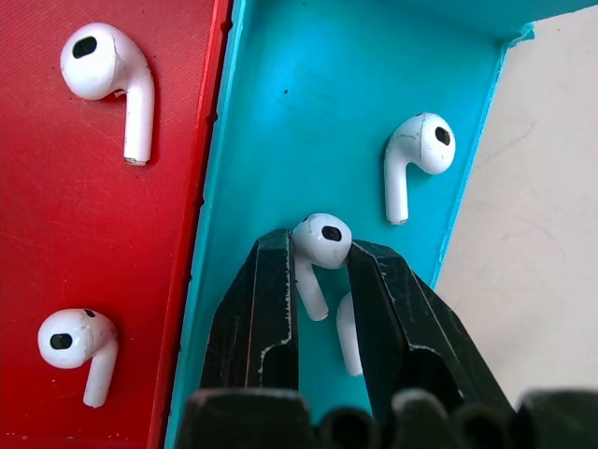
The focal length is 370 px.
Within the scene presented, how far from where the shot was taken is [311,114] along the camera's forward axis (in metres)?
0.102

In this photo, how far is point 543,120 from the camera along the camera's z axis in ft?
0.379

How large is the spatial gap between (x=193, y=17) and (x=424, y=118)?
0.065 meters

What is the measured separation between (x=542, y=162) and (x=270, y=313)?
0.106 m

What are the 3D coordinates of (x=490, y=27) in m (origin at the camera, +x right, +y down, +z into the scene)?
(0.055, -0.054, 0.103)

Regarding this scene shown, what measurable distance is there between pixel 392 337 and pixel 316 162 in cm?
5.6

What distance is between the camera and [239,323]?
6.4 cm

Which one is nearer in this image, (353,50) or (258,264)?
(258,264)

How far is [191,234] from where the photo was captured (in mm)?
90

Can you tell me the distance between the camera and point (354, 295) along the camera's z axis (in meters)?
0.090

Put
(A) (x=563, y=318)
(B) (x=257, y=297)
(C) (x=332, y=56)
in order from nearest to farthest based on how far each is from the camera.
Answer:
(B) (x=257, y=297) → (C) (x=332, y=56) → (A) (x=563, y=318)

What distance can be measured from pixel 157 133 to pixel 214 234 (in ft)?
0.102

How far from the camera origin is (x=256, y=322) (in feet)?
0.209

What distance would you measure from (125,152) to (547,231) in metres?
0.134

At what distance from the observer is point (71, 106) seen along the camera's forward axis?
0.095 meters

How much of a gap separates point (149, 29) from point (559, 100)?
122mm

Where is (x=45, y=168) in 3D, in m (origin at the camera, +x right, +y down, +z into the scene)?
(-0.066, -0.014, 0.097)

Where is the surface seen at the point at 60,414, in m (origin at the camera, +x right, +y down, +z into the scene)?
(-0.071, 0.059, 0.111)

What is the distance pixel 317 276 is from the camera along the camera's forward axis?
11.0 centimetres

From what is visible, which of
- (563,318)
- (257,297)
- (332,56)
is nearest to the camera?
(257,297)

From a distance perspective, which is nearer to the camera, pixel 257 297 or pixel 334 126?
pixel 257 297

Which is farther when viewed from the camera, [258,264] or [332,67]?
[332,67]

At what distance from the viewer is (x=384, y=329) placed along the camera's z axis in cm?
6.9
